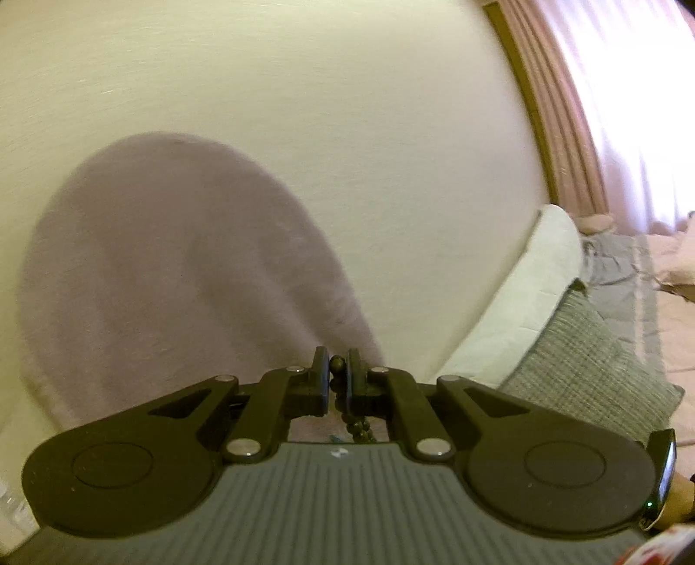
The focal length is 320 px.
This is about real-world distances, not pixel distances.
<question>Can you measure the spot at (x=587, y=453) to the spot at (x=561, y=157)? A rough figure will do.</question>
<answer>Approximately 205 cm</answer>
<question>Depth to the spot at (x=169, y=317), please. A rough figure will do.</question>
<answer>Approximately 29 cm</answer>
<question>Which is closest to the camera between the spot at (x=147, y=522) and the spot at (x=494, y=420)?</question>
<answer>The spot at (x=147, y=522)</answer>
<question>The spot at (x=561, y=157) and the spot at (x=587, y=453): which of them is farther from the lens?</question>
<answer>The spot at (x=561, y=157)</answer>
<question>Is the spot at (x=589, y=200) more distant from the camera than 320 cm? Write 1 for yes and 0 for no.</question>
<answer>0</answer>
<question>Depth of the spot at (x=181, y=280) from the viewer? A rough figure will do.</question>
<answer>Approximately 30 cm</answer>
